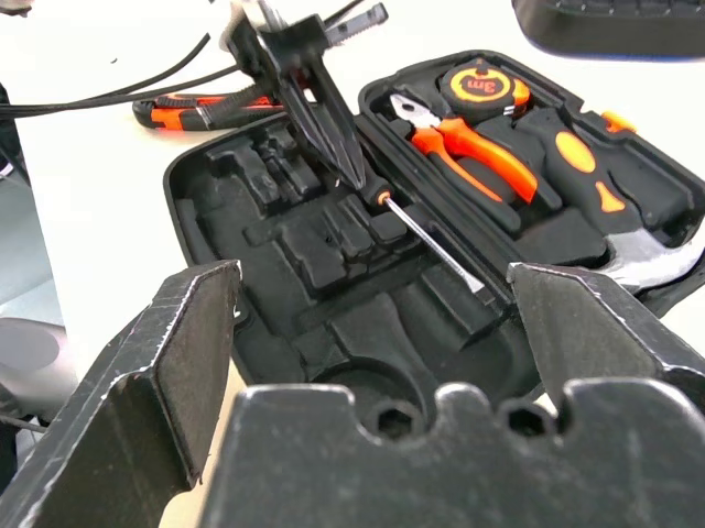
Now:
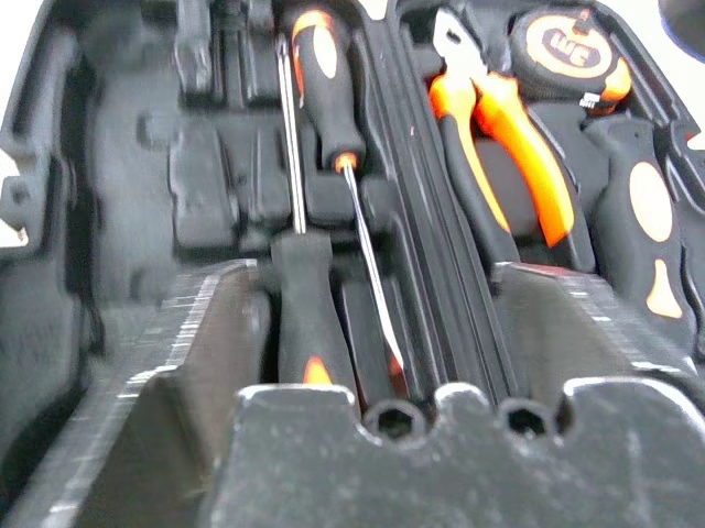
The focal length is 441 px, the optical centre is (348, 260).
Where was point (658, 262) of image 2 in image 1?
[597, 184]
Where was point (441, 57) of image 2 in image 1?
[407, 121]
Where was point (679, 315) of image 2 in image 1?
[623, 207]
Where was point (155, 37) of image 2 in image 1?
[224, 182]
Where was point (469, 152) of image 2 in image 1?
[455, 167]
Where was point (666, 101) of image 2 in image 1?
[555, 91]
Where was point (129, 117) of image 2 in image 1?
[235, 234]
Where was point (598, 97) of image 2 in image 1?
[513, 105]
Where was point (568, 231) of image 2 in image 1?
[536, 188]
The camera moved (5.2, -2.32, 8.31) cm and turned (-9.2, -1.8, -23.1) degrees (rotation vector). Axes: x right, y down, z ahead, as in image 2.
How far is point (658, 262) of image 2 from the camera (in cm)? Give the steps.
In image 1: (597, 184)
Lens distortion: small
Corrected for the turn = (597, 184) rotated by (9.2, 1.8, 23.1) degrees = (646, 222)
Parallax in y = 222 - 262 = -40 px
Pixels from centre = 222 - 260 = -38 px
Depth = (focal length * move down - pixels from centre * move ahead) / parallax = (441 * (-2.32) - (-38) * 8.31) / (-40) = (-1023.12 - (-315.78)) / (-40) = -707.34 / (-40) = 17.7 cm
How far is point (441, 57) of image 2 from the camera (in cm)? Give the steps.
In image 1: (407, 121)
Lens distortion: small
Corrected for the turn = (407, 121) rotated by (9.2, 1.8, 23.1) degrees = (493, 80)
Parallax in x = 493 - 441 = 52 px
Pixels from centre = 493 - 348 = 145 px
Depth = (focal length * move right - pixels from centre * move ahead) / parallax = (441 * 5.2 - 145 * 8.31) / 52 = (2293.2 - 1204.95) / 52 = 1088.25 / 52 = 20.9 cm
